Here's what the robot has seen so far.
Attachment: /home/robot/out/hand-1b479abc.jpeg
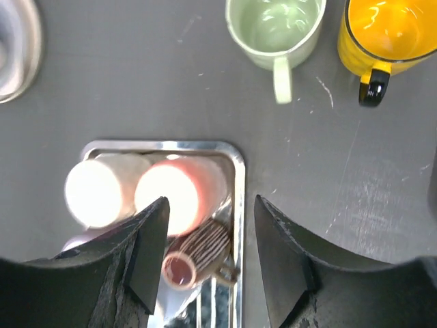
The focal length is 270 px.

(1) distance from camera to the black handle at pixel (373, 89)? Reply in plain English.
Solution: Looks like 9.2 in.
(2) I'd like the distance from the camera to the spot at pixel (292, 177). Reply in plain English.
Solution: Roughly 13.1 in from the viewpoint.
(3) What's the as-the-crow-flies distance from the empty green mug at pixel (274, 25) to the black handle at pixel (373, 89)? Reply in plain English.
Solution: Estimated: 6.0 in.
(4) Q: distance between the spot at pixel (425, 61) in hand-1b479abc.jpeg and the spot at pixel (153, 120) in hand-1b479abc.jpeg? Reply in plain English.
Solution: Close to 13.1 in.
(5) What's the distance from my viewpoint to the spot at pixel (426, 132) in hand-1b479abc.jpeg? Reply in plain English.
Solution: Somewhere near 11.3 in.
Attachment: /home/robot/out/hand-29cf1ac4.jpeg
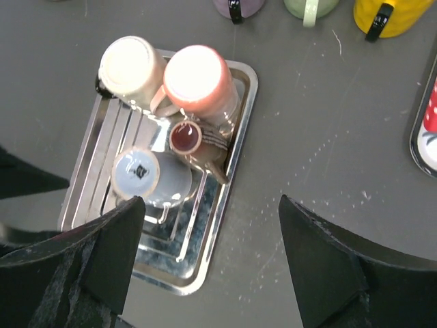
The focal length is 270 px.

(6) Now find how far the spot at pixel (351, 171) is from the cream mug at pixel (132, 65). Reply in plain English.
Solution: About 12.7 in, straight-line.
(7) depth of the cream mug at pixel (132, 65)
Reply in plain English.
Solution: It's 13.7 in away.
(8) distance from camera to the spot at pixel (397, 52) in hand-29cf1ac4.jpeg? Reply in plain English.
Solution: 14.3 in.
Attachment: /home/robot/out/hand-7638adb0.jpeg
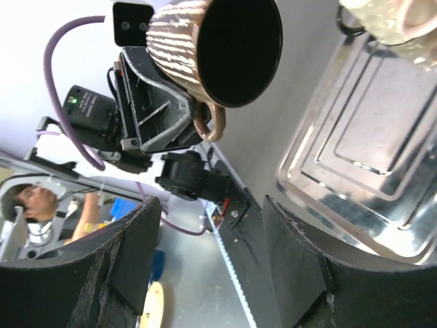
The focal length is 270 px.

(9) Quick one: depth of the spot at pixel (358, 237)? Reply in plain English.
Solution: It's about 11.9 in away.
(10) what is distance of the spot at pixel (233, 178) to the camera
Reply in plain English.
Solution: The depth is 22.8 in.
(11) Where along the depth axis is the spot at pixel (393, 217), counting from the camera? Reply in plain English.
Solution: Maybe 10.9 in.
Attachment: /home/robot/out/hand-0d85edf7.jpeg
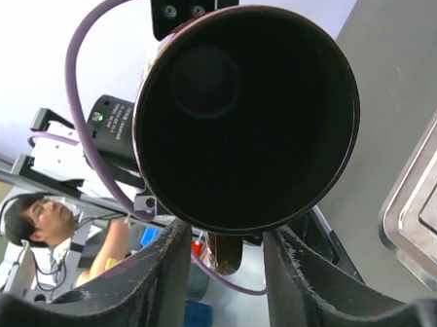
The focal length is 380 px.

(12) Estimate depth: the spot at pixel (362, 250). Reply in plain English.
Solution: About 17.5 in from the camera.
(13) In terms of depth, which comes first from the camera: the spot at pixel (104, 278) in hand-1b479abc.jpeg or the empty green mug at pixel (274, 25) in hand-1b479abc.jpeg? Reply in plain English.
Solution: Looks like the spot at pixel (104, 278) in hand-1b479abc.jpeg.
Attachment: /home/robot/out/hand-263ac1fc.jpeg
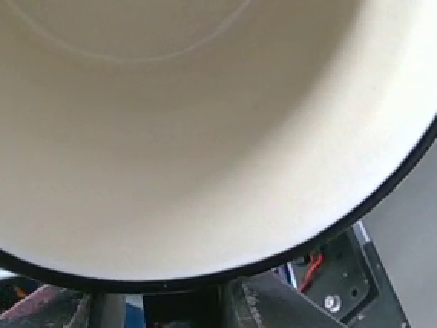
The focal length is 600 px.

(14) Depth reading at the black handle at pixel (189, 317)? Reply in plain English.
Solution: 4.8 in from the camera.
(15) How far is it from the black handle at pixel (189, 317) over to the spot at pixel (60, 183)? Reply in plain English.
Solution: Roughly 1.5 in.
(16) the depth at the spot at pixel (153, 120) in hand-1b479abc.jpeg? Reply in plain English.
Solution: Around 15.1 in.
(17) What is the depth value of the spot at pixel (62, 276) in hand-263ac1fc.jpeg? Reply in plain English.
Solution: 4.0 in or so.
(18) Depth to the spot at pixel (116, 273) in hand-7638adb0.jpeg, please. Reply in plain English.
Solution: Looks like 3.2 in.
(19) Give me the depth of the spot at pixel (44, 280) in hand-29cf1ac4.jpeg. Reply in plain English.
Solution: Approximately 2.4 in.
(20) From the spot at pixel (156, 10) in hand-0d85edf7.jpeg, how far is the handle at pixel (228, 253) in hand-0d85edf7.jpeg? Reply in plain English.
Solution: I'd say 6.8 in.
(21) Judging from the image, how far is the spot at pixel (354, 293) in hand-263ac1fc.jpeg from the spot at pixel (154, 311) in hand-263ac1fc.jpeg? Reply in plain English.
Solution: That's roughly 15.3 in.
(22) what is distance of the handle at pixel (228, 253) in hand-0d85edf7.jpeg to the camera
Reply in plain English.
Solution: Somewhere near 5.5 in.
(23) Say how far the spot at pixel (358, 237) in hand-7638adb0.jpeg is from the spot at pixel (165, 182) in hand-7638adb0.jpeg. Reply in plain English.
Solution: Roughly 12.8 in in a straight line.
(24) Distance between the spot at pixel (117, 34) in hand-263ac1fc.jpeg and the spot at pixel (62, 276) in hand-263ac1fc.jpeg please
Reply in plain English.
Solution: Approximately 2.3 in.
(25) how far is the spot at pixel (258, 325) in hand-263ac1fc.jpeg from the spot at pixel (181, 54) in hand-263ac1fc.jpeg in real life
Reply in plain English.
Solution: About 2.8 in apart.
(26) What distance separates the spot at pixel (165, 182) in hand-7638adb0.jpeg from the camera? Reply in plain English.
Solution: Roughly 19.5 in from the viewpoint.
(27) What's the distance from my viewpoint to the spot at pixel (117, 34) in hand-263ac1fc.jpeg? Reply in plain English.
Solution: 5.2 in or so.
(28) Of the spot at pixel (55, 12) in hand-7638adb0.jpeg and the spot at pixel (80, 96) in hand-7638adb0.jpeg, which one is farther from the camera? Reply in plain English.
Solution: That would be the spot at pixel (55, 12) in hand-7638adb0.jpeg.
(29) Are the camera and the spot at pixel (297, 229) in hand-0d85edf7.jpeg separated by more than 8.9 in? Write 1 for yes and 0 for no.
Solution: 1
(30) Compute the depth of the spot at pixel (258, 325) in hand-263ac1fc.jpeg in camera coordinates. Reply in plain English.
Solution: Estimated at 3.4 in.
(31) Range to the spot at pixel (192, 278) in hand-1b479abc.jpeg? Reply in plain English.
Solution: Its depth is about 11.3 in.
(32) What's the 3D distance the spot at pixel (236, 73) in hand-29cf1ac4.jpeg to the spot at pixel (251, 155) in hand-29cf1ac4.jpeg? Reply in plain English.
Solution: I get 5.0 in.
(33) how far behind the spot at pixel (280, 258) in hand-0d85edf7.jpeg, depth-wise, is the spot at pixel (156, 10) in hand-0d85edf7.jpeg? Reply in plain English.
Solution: My estimate is 5.7 in.
